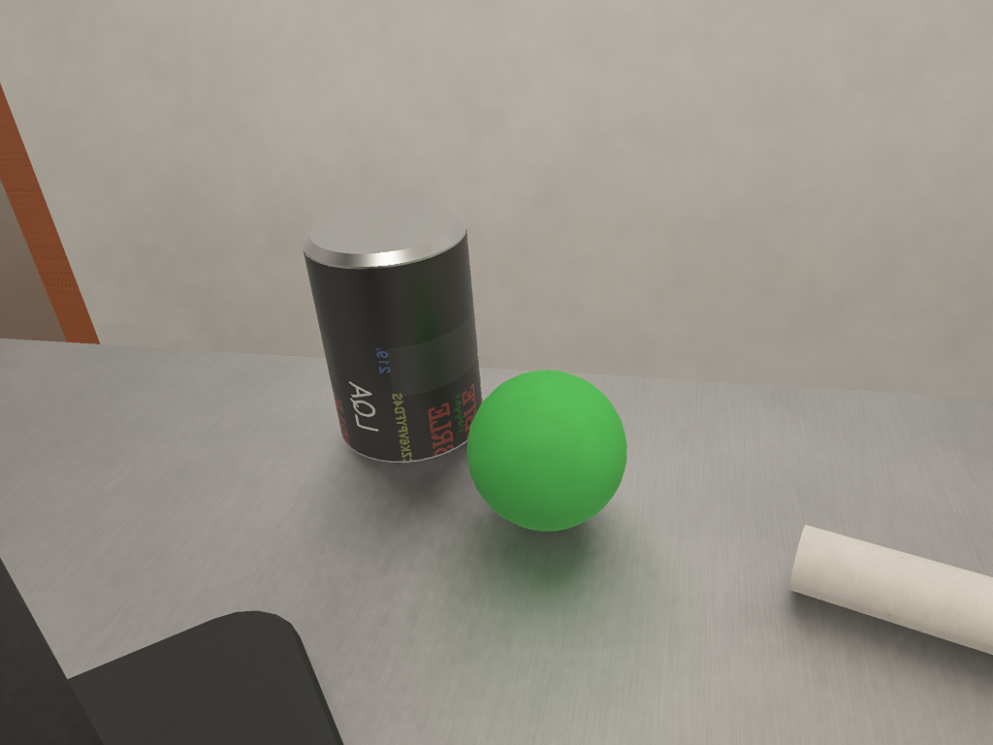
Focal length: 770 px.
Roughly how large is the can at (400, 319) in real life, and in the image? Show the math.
True span ~ 12.5 cm
Edge pixels: (377, 202), (429, 460)
Span in pixels = sqrt((429 - 377)**2 + (460 - 202)**2) = 263 px
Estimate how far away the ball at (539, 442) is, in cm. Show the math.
True span ~ 6.3 cm
Edge pixels: (490, 393), (603, 507)
Span in pixels = sqrt((603 - 490)**2 + (507 - 393)**2) = 161 px
Depth = focal length * true span / span in pixels = 770 * 6.3 / 161 = 30.1 cm
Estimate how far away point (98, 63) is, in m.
0.573
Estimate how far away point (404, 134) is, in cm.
54.9
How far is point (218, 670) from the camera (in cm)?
26.7
